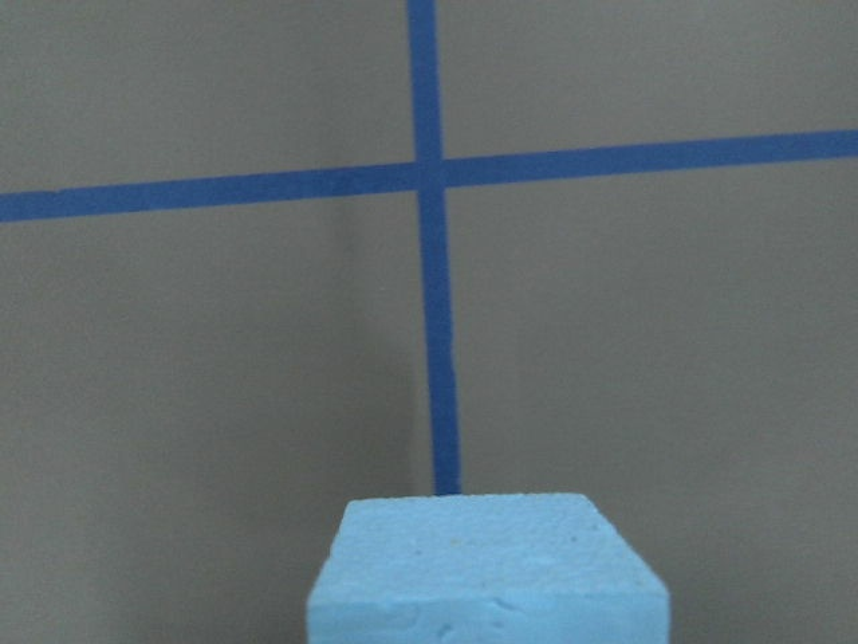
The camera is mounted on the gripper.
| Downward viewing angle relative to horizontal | 88 degrees |
